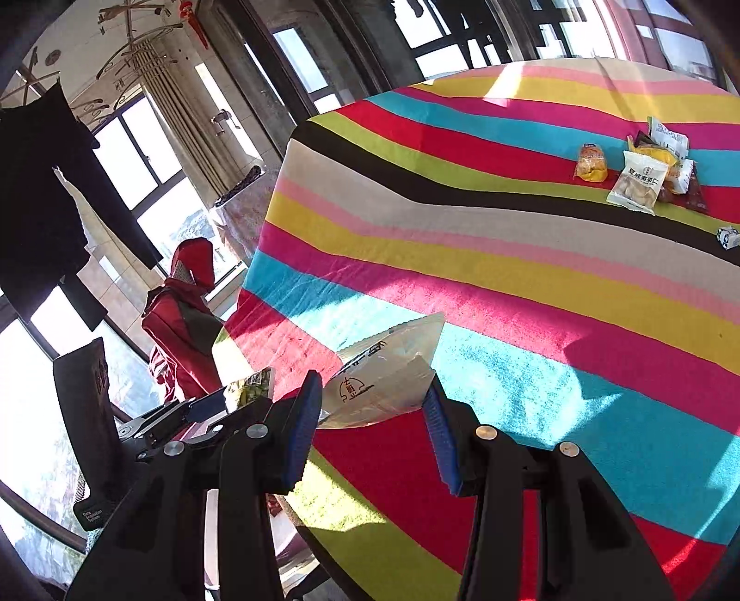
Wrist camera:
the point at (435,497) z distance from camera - 12.4 centimeters.
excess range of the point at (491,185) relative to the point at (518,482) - 28.1 centimeters.
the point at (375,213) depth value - 38.8 centimeters.
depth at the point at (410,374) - 11.0 centimeters.
